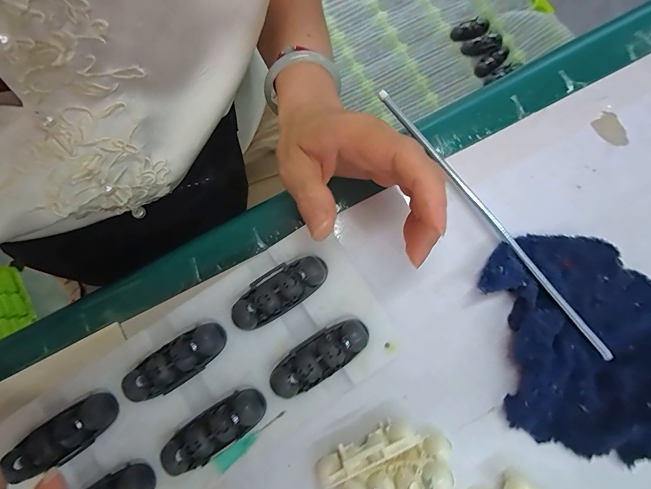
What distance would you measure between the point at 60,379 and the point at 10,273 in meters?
1.150

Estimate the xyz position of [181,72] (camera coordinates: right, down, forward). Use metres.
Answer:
(-0.094, -0.112, 0.234)

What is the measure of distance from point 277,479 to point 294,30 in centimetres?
32.0

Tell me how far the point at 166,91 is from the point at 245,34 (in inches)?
2.54

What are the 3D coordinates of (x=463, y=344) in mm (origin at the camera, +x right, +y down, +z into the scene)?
(90, 65, 233)

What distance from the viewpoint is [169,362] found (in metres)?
0.206

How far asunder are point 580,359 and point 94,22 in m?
0.336

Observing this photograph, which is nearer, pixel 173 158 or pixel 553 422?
pixel 553 422

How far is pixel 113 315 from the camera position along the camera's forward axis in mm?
241

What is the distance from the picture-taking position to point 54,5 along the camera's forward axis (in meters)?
0.173

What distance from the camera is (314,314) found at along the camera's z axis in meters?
0.222

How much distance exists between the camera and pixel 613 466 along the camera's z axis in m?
0.218

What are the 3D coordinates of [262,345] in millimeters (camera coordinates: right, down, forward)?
(-39, 62, 219)

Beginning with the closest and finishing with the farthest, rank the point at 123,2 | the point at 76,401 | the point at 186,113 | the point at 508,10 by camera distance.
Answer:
the point at 123,2 < the point at 76,401 < the point at 186,113 < the point at 508,10

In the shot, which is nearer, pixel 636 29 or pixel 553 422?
pixel 553 422

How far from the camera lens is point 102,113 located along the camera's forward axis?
0.733 ft

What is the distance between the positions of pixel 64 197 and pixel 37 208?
0.015 metres

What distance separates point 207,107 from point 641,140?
1.017ft

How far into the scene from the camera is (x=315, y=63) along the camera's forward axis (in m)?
0.269

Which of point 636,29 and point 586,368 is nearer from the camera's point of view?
point 586,368

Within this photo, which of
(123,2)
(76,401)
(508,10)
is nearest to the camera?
(123,2)

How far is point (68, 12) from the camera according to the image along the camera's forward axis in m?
0.179

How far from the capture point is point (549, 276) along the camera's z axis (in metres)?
0.226
